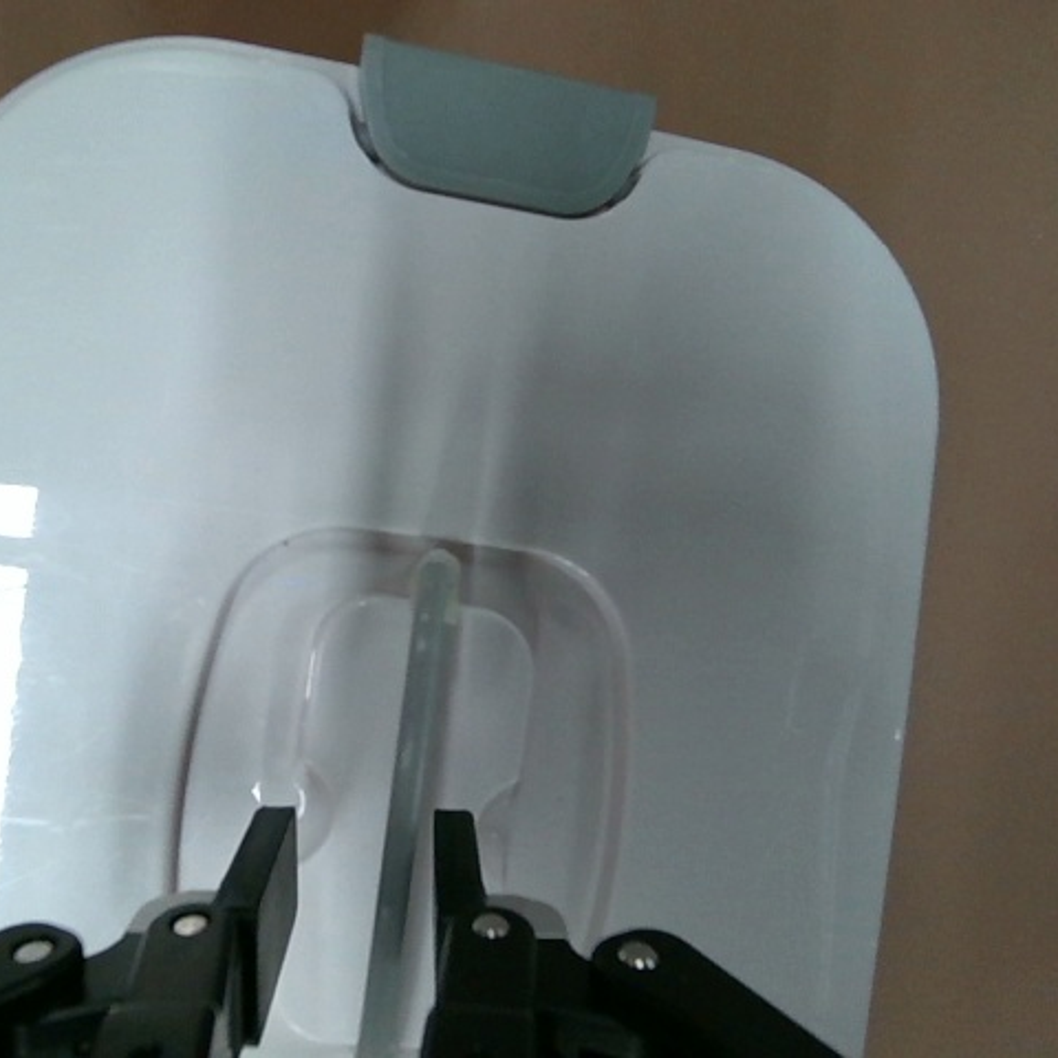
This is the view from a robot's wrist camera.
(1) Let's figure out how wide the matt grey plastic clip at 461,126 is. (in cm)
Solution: It measures about 3.1 cm.
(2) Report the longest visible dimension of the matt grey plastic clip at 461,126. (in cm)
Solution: 6.7 cm or so.
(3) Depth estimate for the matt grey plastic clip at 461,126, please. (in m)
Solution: Close to 0.200 m.
